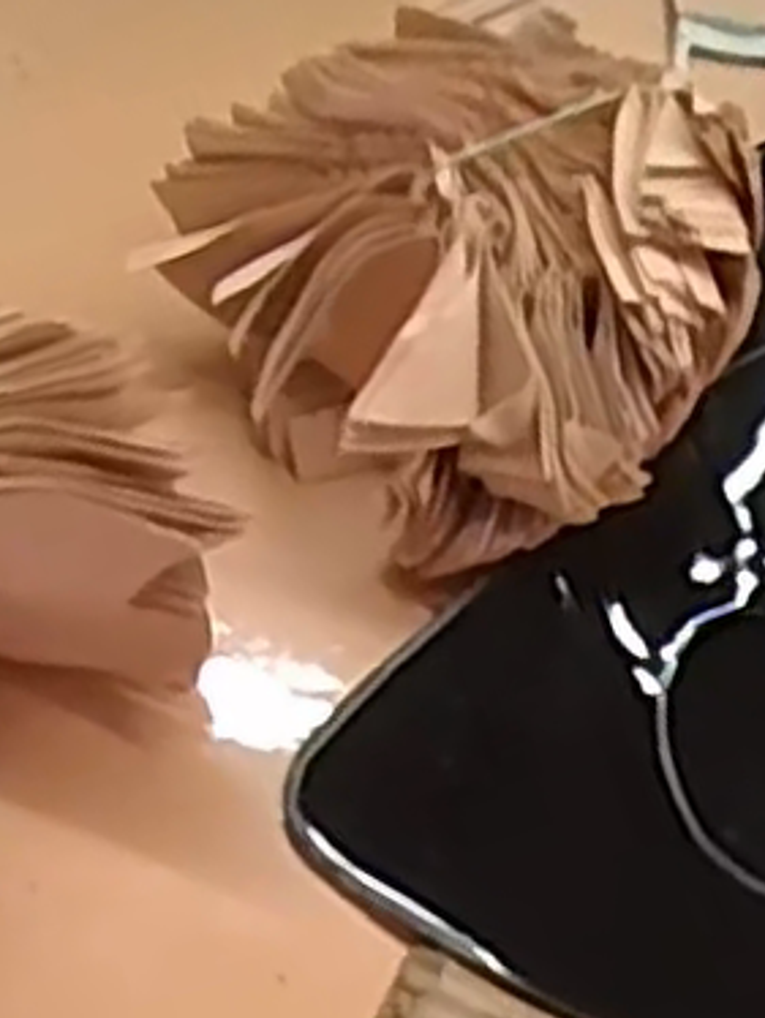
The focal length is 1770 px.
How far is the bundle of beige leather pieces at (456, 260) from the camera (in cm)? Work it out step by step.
Endpoints: (148, 260), (757, 260)
True span ≈ 16.7 cm
Span in pixels = 757 - 148 = 609 px
Distance from the camera = focal length × true span / span in pixels = 1770 × 16.7 / 609 = 48.5 cm
